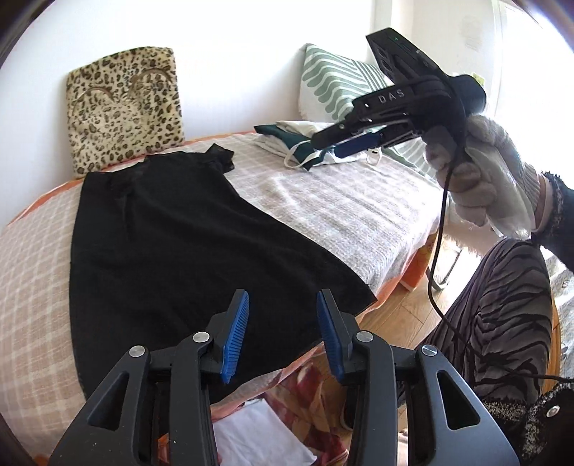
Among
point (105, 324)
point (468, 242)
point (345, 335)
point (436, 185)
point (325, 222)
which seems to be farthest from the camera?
point (436, 185)

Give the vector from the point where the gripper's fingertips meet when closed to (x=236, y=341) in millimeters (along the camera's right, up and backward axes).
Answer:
(-19, -10, 45)

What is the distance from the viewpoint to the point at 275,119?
84.0 cm

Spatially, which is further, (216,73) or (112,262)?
(216,73)

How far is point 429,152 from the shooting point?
16.9 cm

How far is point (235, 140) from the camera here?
0.605m

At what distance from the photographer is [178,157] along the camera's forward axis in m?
0.462

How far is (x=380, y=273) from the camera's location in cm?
26.9

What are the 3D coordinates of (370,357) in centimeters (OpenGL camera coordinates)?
(2.9, -4.0, -6.2)

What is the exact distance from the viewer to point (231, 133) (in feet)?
2.433

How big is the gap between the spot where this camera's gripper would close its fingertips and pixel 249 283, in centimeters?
9.8

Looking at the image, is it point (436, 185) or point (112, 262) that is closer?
point (112, 262)

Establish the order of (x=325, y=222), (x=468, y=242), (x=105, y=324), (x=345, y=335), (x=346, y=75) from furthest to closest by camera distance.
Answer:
(x=346, y=75), (x=468, y=242), (x=325, y=222), (x=105, y=324), (x=345, y=335)

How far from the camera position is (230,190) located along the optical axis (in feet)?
1.115

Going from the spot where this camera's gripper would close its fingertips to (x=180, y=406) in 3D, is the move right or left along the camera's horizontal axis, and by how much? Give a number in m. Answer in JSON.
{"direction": "left", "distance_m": 0.028}

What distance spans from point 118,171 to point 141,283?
0.363 m

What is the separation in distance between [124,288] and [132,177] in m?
0.300

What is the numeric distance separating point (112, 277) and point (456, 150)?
14.92 inches

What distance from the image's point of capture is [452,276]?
745 millimetres

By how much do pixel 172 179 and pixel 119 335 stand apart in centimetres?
30.9

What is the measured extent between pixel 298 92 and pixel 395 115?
0.861 metres

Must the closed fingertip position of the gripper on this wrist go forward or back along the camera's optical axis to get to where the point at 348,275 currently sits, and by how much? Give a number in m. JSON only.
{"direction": "forward", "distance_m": 0.102}

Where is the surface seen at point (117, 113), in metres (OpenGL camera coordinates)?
(-0.455, 0.337, -0.411)

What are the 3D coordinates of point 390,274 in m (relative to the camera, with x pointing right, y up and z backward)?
(0.162, -0.056, -0.305)

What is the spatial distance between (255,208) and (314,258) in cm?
11.5

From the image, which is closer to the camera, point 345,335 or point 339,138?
point 345,335

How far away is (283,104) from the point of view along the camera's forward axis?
0.821 m
